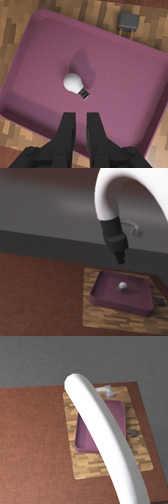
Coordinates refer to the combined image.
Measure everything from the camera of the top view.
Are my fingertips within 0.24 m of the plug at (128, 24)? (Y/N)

Y

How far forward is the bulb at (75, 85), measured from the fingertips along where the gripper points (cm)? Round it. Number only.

10

